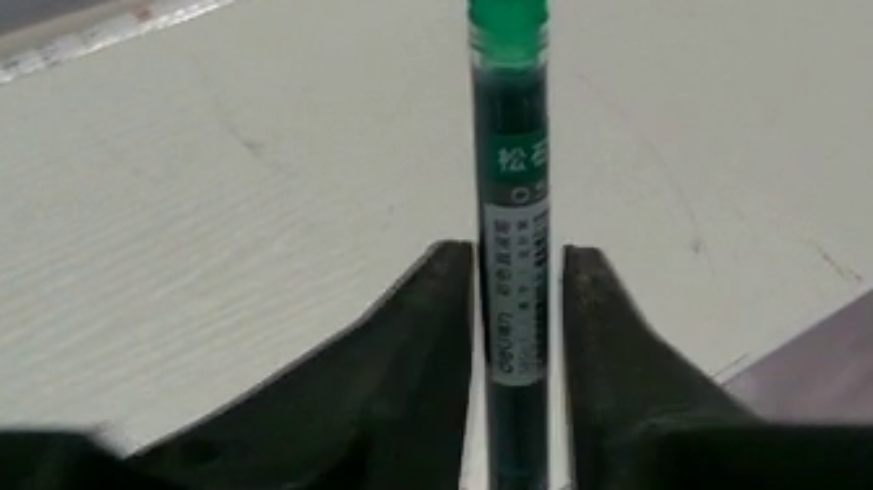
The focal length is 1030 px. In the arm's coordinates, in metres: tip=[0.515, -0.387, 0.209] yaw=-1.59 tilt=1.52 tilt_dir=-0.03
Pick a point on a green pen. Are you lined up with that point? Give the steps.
Green pen: at (509, 118)
Where the gripper would land, going straight down: (517, 268)
Gap right in the picture ≈ -0.005 m
Gap up in the picture ≈ 0.000 m
Picture right, in the arm's axes = (cos(yaw), sin(yaw)) = (cos(-1.59), sin(-1.59)) = (-0.019, -1.000)
Picture up, in the arm's axes = (-sin(yaw), cos(yaw)) = (1.000, -0.019)
Move = gap right * picture right + gap up * picture up = -0.005 * (-0.019, -1.000) + 0.000 * (1.000, -0.019) = (0.000, 0.005) m
Target = tip + move = (0.515, -0.387) + (0.000, 0.005) = (0.515, -0.382) m
Length of the move = sqrt(0.000^2 + 0.005^2) = 0.005 m
Lined up (within 0.02 m)? 0.005 < 0.02, so yes
